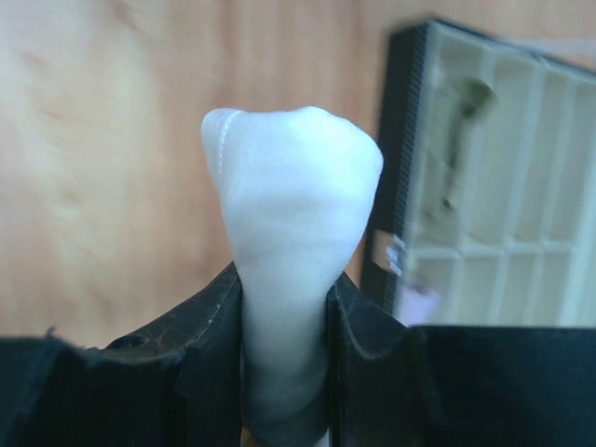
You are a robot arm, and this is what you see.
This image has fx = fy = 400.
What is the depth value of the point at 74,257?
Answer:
23.9 cm
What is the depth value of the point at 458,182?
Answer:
31.3 cm
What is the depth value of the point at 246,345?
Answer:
11.9 cm
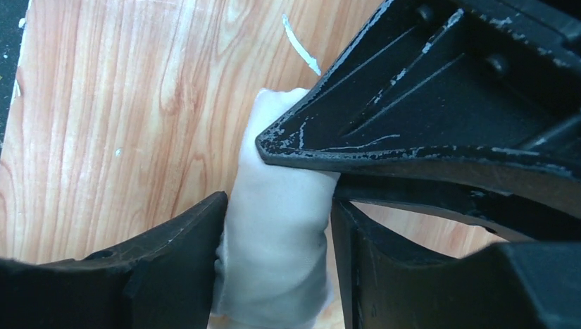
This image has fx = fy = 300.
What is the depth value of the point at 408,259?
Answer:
6.8 cm
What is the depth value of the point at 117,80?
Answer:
12.8 cm
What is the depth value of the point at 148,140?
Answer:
13.6 cm
